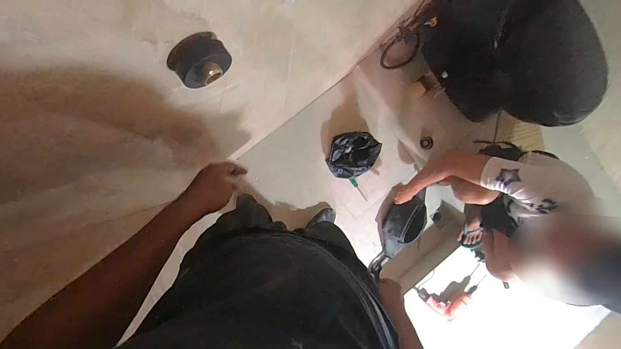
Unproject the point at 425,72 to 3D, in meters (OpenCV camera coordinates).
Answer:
(0.519, -0.462, 1.262)

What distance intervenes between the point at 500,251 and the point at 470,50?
2.756ft

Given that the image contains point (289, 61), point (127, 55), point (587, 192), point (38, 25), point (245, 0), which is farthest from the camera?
point (587, 192)

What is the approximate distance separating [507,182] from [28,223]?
1.12 m

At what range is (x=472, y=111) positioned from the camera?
1.29 metres

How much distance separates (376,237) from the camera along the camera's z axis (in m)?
1.44

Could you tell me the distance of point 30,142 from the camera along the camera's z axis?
10.12 inches

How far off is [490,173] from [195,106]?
2.853 ft

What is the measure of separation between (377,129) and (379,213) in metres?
0.43

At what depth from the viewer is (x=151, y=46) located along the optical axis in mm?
252

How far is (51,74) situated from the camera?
0.21m

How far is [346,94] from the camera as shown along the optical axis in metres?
1.40

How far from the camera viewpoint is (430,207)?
59.73 inches

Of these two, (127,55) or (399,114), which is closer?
(127,55)

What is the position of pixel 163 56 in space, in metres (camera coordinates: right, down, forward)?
(-0.145, -0.117, 0.275)

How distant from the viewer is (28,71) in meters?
0.19

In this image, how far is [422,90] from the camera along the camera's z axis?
1293mm

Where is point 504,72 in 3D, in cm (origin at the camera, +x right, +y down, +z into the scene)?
(79.3, -41.7, 114.1)

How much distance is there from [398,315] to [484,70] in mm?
1121

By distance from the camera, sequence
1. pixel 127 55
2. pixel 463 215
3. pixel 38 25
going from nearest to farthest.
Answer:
1. pixel 38 25
2. pixel 127 55
3. pixel 463 215

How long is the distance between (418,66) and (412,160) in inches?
17.66

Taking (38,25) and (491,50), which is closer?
(38,25)
